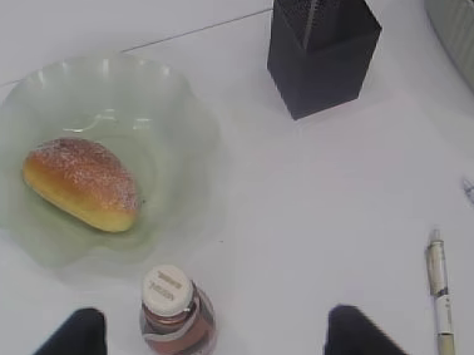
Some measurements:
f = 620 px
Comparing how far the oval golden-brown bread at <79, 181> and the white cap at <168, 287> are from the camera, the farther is the oval golden-brown bread.
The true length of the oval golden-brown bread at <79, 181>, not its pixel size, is 108 mm.
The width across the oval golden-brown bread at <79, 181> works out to 67 mm.
